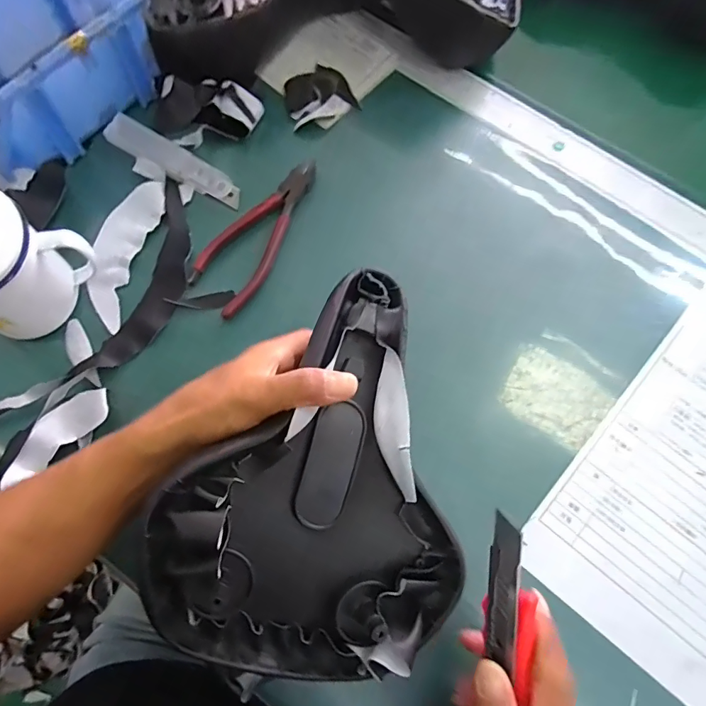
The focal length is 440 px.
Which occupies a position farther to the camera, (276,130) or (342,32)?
(342,32)

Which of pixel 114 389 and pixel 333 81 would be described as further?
pixel 333 81

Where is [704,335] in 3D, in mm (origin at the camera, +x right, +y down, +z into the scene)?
(286, -10, 399)

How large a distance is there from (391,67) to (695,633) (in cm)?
53.7

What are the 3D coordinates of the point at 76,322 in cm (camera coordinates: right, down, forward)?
(-22.6, -2.4, 34.4)

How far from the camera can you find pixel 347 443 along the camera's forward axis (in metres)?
0.26

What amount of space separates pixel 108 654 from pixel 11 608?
18.5cm

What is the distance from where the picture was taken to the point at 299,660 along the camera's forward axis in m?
0.25

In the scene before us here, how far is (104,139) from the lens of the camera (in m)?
0.41

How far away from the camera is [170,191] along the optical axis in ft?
1.28

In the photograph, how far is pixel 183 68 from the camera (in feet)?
1.32

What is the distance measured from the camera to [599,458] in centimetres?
35.3

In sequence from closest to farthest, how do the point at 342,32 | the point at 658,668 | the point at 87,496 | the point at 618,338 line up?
the point at 87,496, the point at 658,668, the point at 618,338, the point at 342,32

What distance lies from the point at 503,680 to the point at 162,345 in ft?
1.06

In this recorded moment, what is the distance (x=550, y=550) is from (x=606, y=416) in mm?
115

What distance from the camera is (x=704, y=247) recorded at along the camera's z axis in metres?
0.43

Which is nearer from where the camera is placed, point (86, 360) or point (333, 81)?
point (86, 360)

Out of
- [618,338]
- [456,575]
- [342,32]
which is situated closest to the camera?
[456,575]

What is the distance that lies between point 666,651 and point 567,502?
0.387 feet

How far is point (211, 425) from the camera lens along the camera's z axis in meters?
0.23

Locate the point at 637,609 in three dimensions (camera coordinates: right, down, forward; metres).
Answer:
(0.203, 0.187, 0.321)

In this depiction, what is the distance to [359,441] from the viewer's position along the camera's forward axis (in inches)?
10.19

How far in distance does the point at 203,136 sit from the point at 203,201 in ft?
0.21
